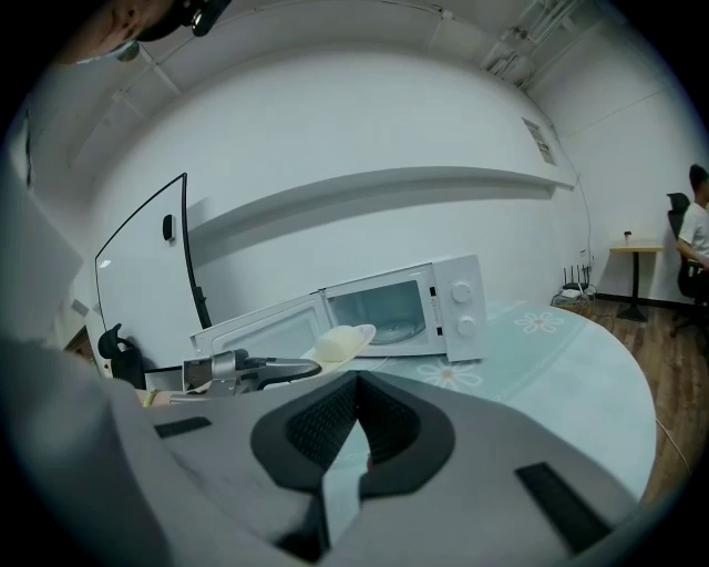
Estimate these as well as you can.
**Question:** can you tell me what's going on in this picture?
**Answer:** a fisheye view from a gripper shows another gripper by a plate with a pale rounded item on it, in front of an open microwave on a table, with a person sitting off to the right.

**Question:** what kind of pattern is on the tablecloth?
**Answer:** it has white flowers on it.

**Question:** Check if pixel <275, 219> is closer to camera than the microwave seen at <443, 306>.
**Answer:** No.

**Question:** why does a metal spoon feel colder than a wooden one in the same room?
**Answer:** metal conducts heat away from your hand faster than wood does.

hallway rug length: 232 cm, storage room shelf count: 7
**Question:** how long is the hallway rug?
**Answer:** the hallway rug is 232 cm long.

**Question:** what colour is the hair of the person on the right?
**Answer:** black

